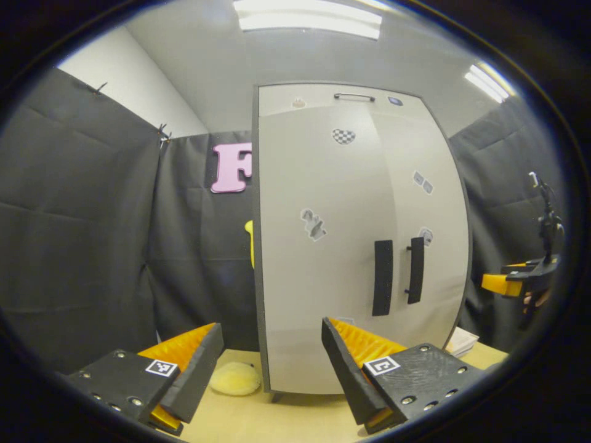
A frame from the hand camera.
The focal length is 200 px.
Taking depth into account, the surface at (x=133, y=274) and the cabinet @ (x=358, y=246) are 35.3 in apart.
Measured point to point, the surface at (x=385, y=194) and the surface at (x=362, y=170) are 2.7 in apart.
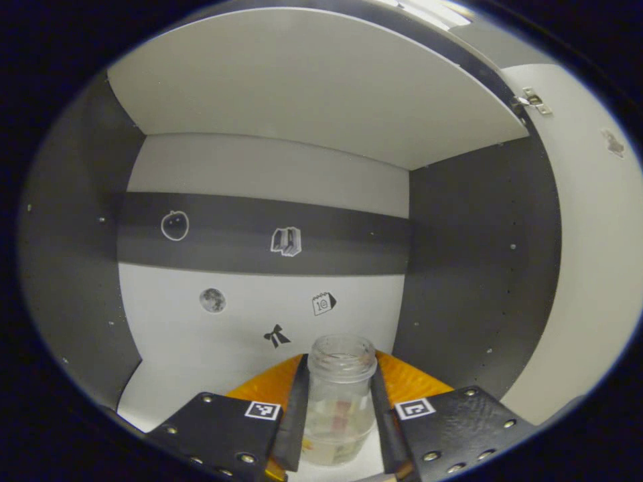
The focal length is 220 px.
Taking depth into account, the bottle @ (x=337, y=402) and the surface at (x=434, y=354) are 11.9 in apart.
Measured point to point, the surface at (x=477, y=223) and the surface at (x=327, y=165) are 10.3 in apart.
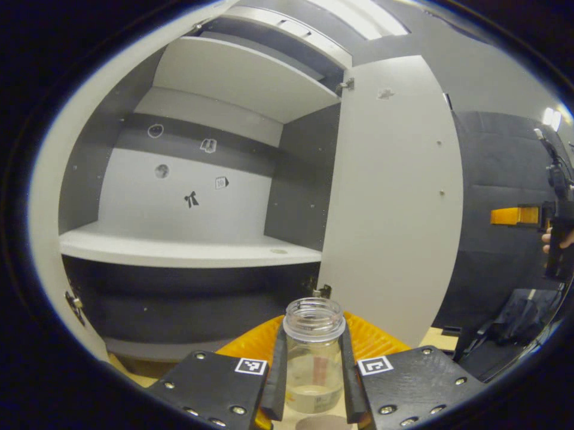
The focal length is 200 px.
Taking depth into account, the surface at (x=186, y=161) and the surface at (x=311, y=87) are 15.7 in apart.
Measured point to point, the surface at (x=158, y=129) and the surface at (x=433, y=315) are 30.0 in apart.
